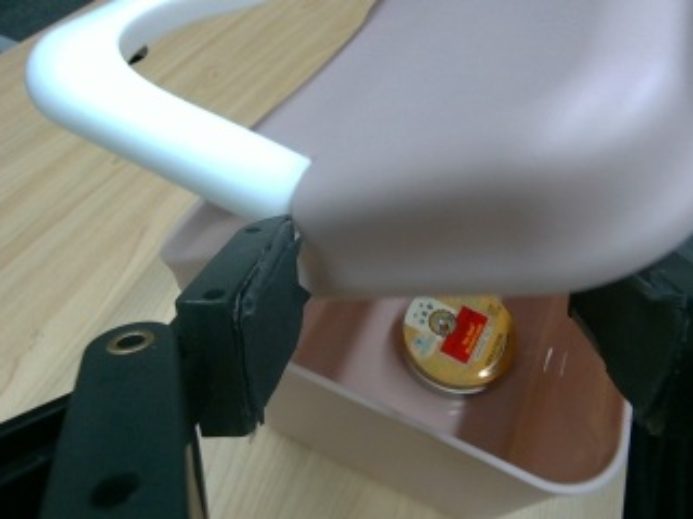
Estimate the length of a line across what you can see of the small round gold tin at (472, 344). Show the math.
Physical span ≈ 6.8 cm
Edges: (406, 344), (514, 344)
Span in pixels = 514 - 406 = 108 px
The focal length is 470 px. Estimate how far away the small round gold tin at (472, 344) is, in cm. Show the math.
Distance = focal length × physical span / span in pixels = 470 × 6.8 / 108 = 29.6 cm
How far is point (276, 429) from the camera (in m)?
0.27
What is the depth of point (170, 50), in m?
0.46
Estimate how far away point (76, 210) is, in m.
0.34
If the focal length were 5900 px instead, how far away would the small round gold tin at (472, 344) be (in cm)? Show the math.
Distance = focal length × physical span / span in pixels = 5900 × 6.8 / 108 = 371.5 cm
